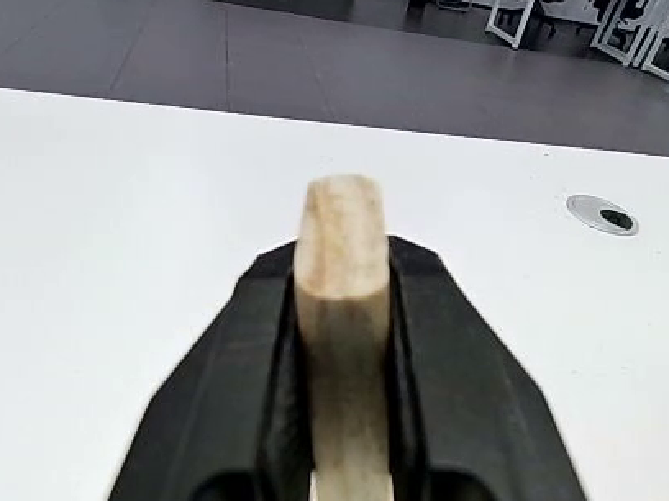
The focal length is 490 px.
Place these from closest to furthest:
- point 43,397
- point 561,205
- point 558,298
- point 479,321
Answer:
1. point 479,321
2. point 43,397
3. point 558,298
4. point 561,205

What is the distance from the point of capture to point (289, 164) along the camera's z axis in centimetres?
39.5

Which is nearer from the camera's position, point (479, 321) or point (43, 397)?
point (479, 321)

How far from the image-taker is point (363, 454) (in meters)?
0.077

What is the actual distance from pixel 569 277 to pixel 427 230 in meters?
0.102

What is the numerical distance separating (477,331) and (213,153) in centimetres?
35.2

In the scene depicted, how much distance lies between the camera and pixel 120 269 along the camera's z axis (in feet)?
0.885

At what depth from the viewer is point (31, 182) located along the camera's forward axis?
0.321m

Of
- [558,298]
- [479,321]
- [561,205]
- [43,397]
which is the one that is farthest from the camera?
[561,205]

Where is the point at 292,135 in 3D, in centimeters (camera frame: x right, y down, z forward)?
(-3.6, -10.2, 44.1)

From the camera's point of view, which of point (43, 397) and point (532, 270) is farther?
point (532, 270)

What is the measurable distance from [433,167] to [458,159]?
1.50 inches

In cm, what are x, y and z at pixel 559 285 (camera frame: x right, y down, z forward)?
(14.7, 2.3, 31.2)

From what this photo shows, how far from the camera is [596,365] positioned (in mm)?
256

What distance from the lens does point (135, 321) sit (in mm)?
242

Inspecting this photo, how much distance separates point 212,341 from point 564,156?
528 millimetres

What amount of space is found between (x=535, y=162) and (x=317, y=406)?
46.6 cm

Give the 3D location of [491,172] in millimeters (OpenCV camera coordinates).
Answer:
(143, -72, 440)

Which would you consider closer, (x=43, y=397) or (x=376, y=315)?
(x=376, y=315)

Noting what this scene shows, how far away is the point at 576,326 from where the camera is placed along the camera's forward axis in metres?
0.281

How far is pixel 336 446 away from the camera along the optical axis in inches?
3.00

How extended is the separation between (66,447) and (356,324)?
6.66 inches

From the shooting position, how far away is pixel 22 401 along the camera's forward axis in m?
0.203
